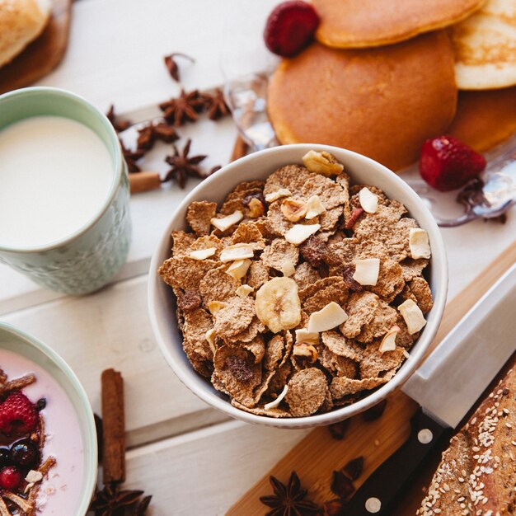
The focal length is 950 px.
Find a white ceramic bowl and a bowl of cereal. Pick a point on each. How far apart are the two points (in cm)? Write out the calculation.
White ceramic bowl: pixel (262, 171), depth ≈ 48.4 cm
Bowl of cereal: pixel (297, 285), depth ≈ 45.1 cm
Difference in the image plane ≈ 6.0 cm
Depth difference = 48.4 - 45.1 = 3.3 cm
Total distance = sqrt(difference in the image plane^2 + depth difference^2) = sqrt(6.0^2 + 3.3^2) = 6.8 cm
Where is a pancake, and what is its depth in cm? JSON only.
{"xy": [366, 98], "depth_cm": 53.7}
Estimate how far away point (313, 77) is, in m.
0.547
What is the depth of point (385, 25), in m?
0.528
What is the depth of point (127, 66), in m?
0.598
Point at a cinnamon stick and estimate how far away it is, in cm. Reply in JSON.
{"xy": [113, 427], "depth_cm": 52.7}
